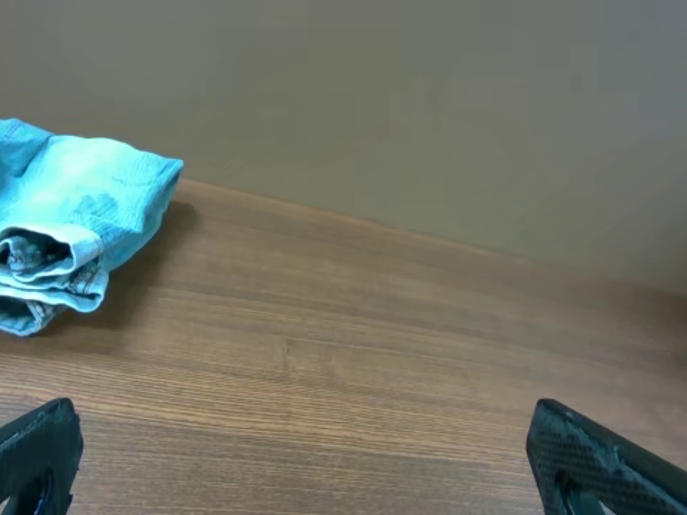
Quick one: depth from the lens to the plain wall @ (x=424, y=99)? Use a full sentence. The plain wall @ (x=424, y=99) appears at a camera distance of 57.3 cm.
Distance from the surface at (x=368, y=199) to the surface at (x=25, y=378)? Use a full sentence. The distance of the surface at (x=25, y=378) from the surface at (x=368, y=199) is about 46.1 cm.
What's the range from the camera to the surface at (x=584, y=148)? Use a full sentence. The surface at (x=584, y=148) has a depth from the camera of 64.0 cm.
